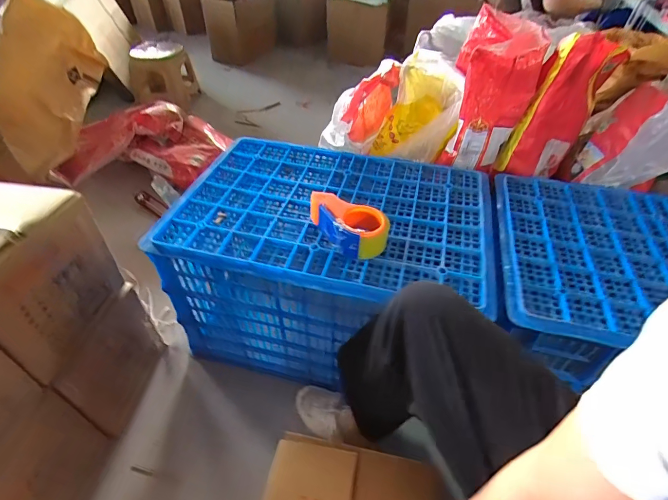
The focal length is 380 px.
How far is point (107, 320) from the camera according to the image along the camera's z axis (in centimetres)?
77.6

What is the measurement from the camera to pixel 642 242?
2.524 ft

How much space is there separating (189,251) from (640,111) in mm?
1078

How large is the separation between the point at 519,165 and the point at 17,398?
115.7 centimetres

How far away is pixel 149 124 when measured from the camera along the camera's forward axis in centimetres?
150.7

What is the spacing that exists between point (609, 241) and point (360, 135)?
645 mm

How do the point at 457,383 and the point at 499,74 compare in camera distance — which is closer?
the point at 457,383

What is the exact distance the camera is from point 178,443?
0.84 metres

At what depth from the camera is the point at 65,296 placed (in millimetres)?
669

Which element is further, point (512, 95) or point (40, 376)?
point (512, 95)

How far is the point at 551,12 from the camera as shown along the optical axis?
1422mm

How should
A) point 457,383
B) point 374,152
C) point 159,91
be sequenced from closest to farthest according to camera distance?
point 457,383
point 374,152
point 159,91

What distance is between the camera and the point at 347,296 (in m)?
0.65

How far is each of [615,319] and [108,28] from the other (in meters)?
2.65

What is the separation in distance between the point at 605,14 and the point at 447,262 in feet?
5.22

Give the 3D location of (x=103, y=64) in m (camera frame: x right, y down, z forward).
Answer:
(-1.080, -0.870, 1.765)

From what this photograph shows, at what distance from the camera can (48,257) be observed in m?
0.62

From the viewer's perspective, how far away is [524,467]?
1.099 ft

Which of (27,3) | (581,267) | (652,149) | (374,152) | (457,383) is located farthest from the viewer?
(27,3)

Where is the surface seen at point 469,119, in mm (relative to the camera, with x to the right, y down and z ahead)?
(325, -313, 901)

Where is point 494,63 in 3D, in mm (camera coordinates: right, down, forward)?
(347, -402, 811)

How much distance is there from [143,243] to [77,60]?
1.50 metres
